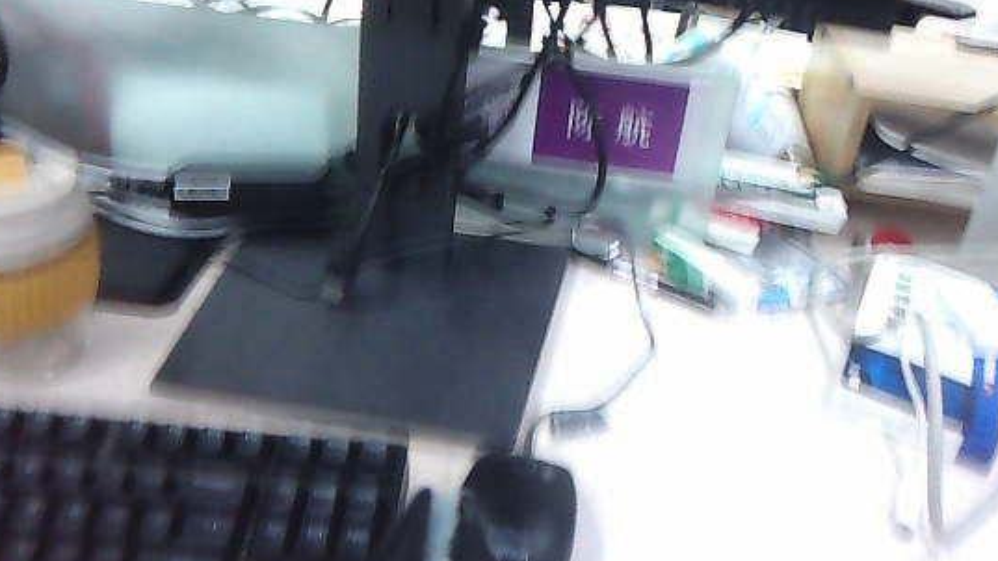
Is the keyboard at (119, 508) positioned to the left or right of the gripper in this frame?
left
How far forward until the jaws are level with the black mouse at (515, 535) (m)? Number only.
0.205
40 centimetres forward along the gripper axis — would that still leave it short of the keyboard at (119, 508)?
No.
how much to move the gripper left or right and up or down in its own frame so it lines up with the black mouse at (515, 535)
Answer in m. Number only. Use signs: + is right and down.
0.003, 0.274
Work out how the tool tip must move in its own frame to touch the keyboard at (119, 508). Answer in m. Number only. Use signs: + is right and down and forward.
-0.182, 0.254, 0.202
